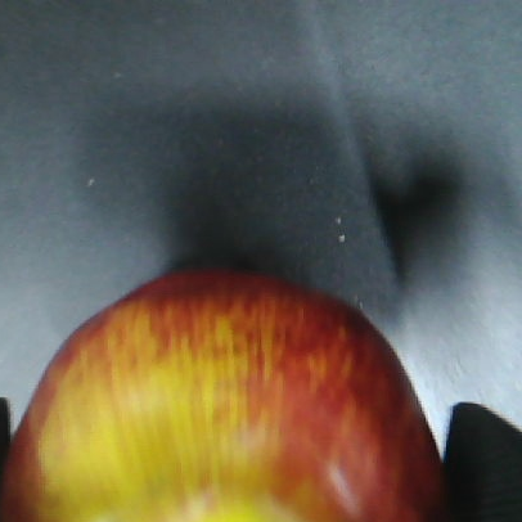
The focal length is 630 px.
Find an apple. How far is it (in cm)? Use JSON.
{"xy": [224, 455], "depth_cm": 8.6}
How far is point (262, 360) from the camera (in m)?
0.09
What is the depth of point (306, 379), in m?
0.09
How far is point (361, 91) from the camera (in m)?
0.14
